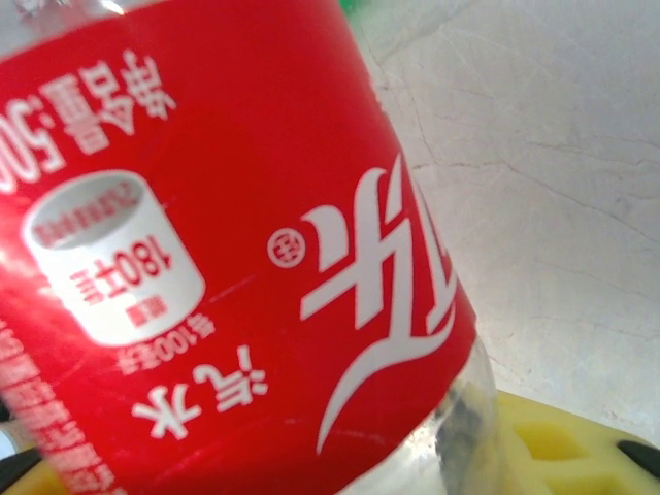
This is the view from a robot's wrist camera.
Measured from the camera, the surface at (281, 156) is five centimetres away.
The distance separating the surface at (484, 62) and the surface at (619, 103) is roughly seven centimetres.
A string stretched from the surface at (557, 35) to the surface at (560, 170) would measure seven centimetres.
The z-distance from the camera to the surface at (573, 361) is twenty centimetres.
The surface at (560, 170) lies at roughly twenty centimetres from the camera.
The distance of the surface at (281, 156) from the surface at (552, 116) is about twenty-one centimetres.
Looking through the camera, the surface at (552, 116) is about twenty-one centimetres away.
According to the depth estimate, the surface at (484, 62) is twenty-two centimetres from the camera.
